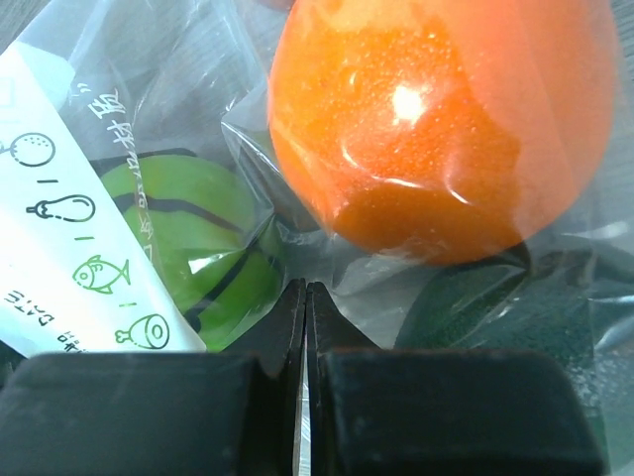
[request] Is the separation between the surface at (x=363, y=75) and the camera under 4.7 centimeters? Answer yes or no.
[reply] No
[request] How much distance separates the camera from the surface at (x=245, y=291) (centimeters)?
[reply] About 12.7 centimeters
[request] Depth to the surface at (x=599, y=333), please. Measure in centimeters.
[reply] About 10.8 centimeters
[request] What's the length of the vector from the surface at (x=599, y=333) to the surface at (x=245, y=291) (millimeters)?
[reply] About 105 millimeters
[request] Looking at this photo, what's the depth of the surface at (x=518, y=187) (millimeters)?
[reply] About 86 millimeters
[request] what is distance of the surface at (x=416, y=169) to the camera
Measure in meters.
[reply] About 0.085 meters
